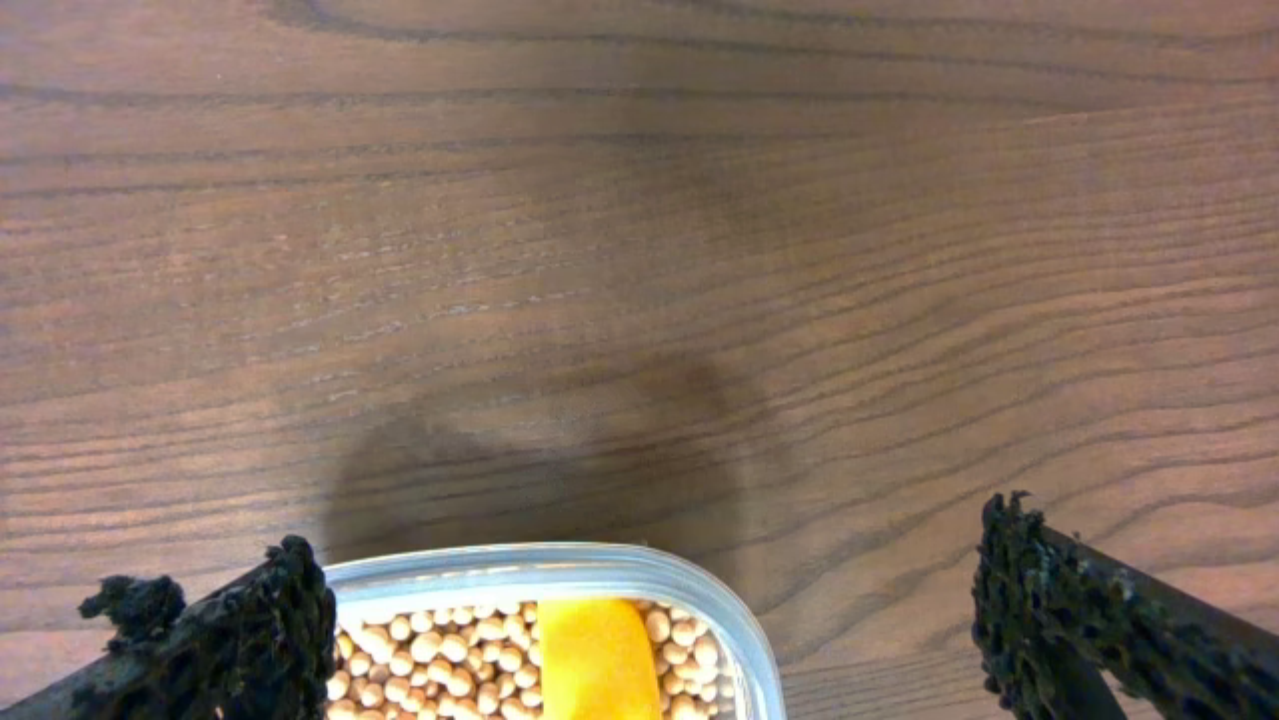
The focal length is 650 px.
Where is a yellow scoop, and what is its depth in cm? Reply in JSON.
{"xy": [596, 653], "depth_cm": 16.6}
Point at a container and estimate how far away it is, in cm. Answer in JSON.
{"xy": [540, 571], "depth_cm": 16.0}
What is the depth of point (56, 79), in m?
0.220
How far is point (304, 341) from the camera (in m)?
0.224
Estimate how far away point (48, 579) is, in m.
0.219
